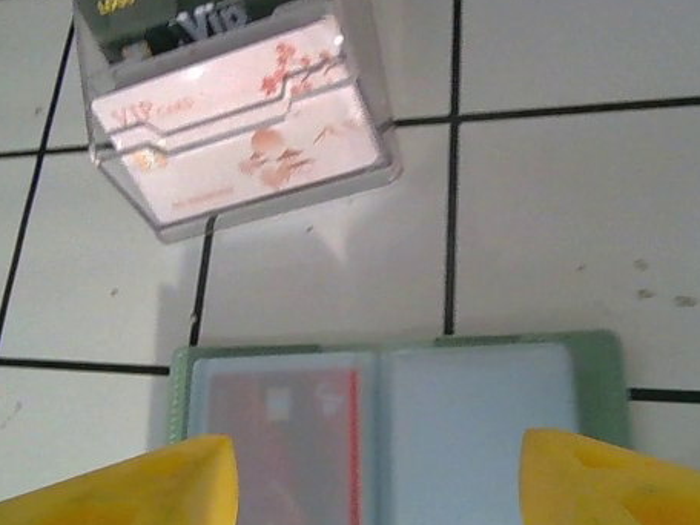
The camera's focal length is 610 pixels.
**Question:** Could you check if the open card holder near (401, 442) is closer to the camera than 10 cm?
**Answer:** no

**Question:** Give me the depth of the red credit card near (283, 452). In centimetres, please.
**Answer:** I'd estimate 20 cm.

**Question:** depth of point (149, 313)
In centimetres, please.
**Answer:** Roughly 25 cm from the viewpoint.

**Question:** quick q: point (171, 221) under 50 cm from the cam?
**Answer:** yes

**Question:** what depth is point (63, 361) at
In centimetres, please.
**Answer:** It's 26 cm away.

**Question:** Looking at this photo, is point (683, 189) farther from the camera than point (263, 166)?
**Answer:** no

